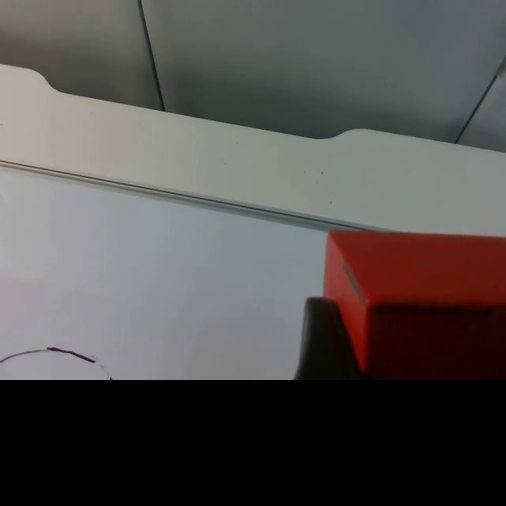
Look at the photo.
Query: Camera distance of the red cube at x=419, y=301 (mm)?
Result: about 79 millimetres
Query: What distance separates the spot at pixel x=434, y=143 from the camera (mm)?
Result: about 584 millimetres
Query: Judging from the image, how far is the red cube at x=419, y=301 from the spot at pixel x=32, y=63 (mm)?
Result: about 722 millimetres
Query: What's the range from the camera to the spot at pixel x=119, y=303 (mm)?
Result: about 461 millimetres
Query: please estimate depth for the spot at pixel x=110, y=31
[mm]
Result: about 595 millimetres
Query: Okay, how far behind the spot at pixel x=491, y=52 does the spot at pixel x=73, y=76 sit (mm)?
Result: about 185 millimetres
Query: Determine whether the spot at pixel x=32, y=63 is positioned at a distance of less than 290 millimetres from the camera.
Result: no
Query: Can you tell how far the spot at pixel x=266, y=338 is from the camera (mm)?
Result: about 447 millimetres
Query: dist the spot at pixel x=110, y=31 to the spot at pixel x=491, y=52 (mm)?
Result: about 433 millimetres
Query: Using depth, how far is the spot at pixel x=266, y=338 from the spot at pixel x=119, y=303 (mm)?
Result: about 143 millimetres
